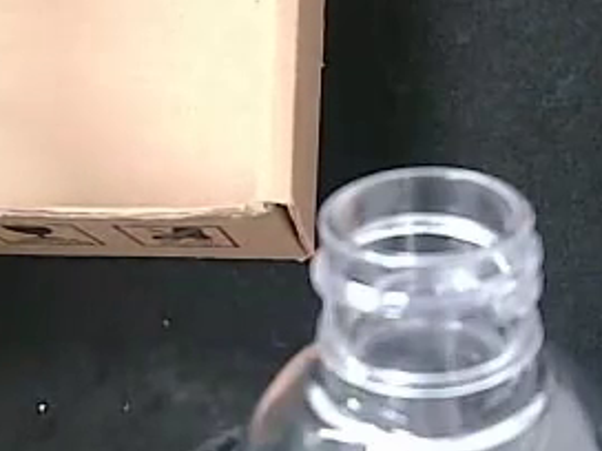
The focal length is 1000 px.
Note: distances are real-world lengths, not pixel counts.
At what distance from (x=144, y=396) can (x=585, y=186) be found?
0.123 m

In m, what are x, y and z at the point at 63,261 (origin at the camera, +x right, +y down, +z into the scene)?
(-0.060, 0.010, 0.267)

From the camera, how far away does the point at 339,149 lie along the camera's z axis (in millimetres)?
263

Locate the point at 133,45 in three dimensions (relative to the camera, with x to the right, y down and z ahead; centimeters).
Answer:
(-4.4, -4.7, 28.2)

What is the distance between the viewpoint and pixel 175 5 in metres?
0.283

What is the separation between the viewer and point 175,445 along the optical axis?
25.1 cm

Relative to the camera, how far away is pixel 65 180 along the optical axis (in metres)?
0.274

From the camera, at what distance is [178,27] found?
0.923ft

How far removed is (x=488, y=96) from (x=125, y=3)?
10.1cm

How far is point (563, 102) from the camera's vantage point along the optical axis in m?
0.258

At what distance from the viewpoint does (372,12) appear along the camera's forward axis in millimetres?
272

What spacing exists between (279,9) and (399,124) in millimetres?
55

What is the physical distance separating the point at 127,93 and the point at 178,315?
0.062 metres

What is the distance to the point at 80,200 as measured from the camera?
0.272m

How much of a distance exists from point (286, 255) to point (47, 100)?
8.0cm

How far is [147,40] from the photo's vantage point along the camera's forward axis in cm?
28.2

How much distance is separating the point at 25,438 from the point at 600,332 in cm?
14.6

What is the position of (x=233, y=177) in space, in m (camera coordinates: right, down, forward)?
(-0.017, -0.012, 0.267)

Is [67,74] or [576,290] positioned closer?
[576,290]
